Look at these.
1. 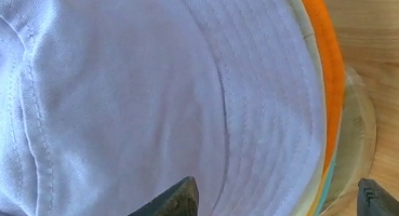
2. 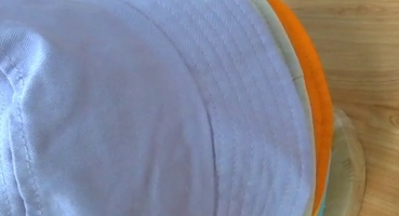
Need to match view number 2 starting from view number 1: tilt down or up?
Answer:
up
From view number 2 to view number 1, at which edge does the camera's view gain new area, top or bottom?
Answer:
bottom
